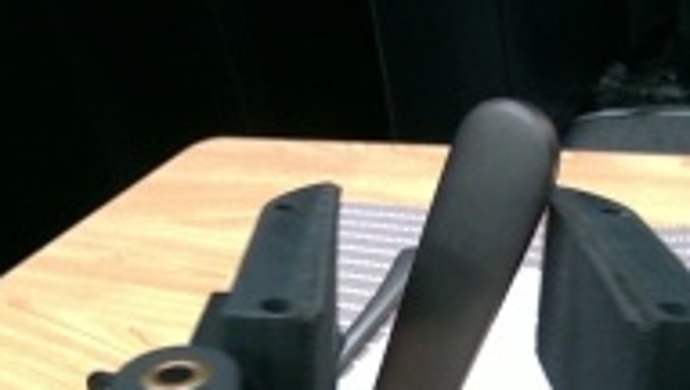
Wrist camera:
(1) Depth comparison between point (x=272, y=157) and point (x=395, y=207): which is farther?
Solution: point (x=272, y=157)
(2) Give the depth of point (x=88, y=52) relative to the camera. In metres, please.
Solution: about 1.36 meters
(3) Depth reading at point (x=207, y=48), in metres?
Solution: about 1.50 meters
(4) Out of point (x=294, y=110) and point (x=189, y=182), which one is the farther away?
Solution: point (x=294, y=110)
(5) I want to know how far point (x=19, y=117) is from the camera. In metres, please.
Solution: about 1.27 meters
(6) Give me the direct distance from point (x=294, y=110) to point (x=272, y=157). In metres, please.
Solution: about 1.04 meters
